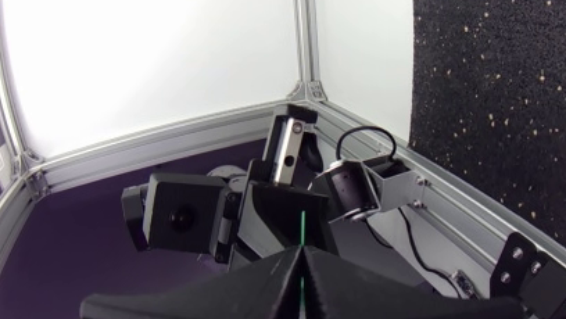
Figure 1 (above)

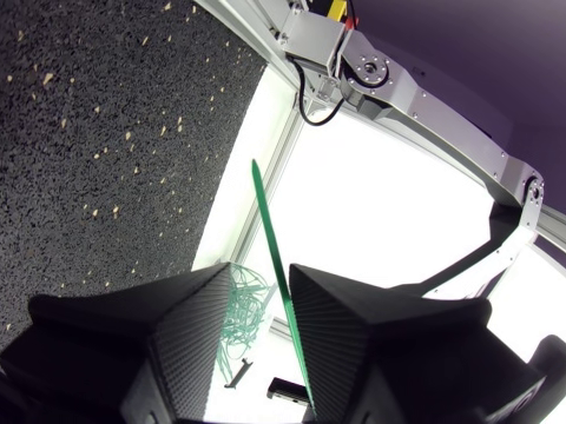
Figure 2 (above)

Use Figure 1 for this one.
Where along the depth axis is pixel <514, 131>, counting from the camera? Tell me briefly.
It's 272 millimetres away.
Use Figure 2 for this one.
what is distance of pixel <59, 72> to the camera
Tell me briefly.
That's 76 millimetres.
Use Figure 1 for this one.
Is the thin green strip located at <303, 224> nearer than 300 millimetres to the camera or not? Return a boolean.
True
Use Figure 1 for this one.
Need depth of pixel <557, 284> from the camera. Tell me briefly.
That's 195 millimetres.
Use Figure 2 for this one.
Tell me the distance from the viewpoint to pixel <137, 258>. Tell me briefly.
About 230 millimetres from the camera.
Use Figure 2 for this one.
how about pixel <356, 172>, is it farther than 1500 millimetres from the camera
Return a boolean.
False
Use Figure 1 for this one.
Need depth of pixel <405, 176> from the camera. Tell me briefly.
Estimated at 423 millimetres.
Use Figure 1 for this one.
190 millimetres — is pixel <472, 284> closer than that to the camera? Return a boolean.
False
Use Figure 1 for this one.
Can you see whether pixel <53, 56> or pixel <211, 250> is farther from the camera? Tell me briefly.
Pixel <53, 56> is the more distant one.
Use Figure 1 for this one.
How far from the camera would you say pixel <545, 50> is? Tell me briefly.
Roughly 208 millimetres.
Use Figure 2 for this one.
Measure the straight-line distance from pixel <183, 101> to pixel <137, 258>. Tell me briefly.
They're about 153 millimetres apart.
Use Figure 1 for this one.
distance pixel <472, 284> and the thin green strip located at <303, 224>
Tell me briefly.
Estimated: 382 millimetres.
